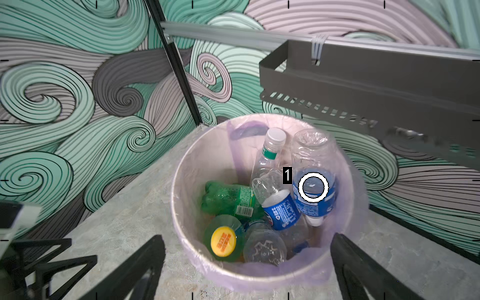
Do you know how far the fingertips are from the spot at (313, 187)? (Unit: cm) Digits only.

19.7

